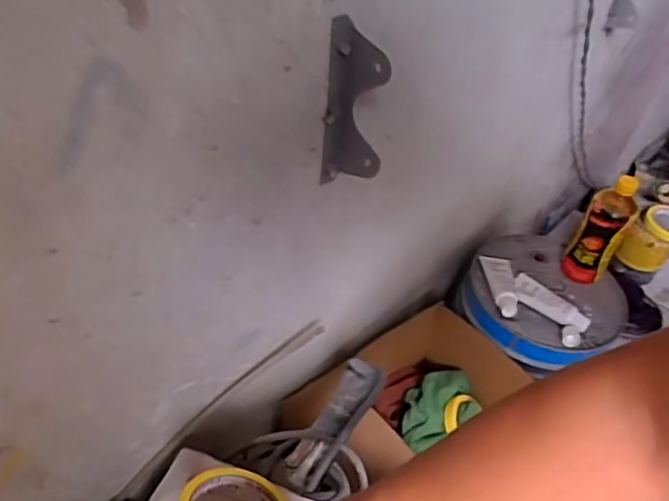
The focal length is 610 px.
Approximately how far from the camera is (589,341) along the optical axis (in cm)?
93.8

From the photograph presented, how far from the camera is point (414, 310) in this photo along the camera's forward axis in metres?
1.020

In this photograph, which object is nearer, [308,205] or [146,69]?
[146,69]

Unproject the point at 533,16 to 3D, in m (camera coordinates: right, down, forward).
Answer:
(0.326, -0.381, 1.014)

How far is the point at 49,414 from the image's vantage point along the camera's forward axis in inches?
19.83

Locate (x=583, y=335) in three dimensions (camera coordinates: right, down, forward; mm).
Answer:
(386, 133, 934)

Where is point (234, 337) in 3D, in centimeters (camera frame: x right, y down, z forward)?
(-10.8, 9.5, 65.5)

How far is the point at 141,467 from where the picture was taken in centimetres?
64.5

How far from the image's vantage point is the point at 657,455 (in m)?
0.294

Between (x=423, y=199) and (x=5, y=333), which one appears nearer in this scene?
(x=5, y=333)

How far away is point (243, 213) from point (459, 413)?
1.844 ft

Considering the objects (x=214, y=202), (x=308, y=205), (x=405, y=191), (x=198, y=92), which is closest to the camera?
(x=198, y=92)

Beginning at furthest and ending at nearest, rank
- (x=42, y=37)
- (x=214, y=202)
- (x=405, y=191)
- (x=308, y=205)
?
(x=405, y=191)
(x=308, y=205)
(x=214, y=202)
(x=42, y=37)

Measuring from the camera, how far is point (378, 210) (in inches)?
36.32

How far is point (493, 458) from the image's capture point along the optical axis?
0.343 metres

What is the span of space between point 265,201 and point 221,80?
0.138m

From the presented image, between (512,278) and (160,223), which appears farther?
(512,278)

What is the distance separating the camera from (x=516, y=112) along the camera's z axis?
3.611 feet

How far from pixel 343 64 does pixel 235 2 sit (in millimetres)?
137

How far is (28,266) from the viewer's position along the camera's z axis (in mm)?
410

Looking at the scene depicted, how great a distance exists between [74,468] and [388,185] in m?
0.547

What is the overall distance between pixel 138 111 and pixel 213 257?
17.0 cm

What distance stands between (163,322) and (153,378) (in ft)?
0.228
